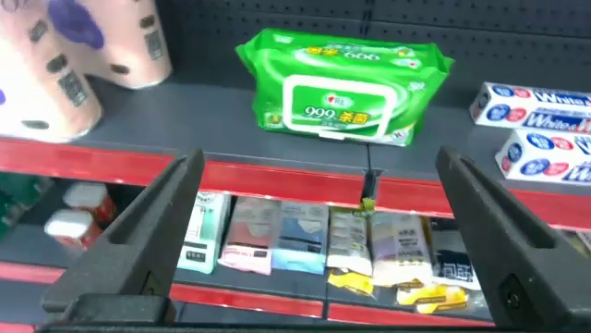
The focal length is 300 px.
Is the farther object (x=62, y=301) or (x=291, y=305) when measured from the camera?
(x=291, y=305)

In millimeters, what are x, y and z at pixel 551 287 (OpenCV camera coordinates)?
(56, 26, 66)

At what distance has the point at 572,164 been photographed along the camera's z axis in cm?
30.4

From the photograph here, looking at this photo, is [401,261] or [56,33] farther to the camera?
[401,261]

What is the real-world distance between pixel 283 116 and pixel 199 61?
0.741 ft

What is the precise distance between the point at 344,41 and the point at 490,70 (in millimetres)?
310

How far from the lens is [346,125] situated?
336 mm

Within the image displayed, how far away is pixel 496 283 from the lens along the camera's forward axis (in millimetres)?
85

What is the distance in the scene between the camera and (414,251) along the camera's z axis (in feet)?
2.046

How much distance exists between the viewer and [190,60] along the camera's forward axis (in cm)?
48.5

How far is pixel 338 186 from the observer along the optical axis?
0.337 m

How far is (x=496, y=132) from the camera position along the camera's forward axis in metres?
0.382

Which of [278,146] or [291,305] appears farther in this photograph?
[291,305]

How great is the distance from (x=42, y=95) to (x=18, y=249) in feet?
2.030

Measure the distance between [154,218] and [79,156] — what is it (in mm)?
355

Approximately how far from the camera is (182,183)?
0.104 m

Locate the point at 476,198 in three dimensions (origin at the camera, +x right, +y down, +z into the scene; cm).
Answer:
(5.9, 1.0, 9.6)
